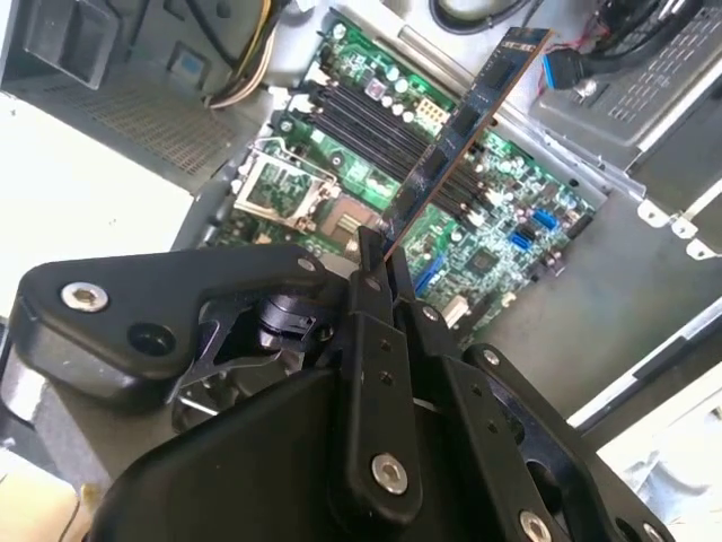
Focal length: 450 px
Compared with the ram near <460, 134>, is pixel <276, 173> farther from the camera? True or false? true
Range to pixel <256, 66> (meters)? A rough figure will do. Close to 0.30 m.
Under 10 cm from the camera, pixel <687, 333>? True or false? false
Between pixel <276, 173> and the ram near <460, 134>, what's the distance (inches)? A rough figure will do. Looks like 9 in.
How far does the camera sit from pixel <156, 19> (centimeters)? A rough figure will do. Close to 30 cm.
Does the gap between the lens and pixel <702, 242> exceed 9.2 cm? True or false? true
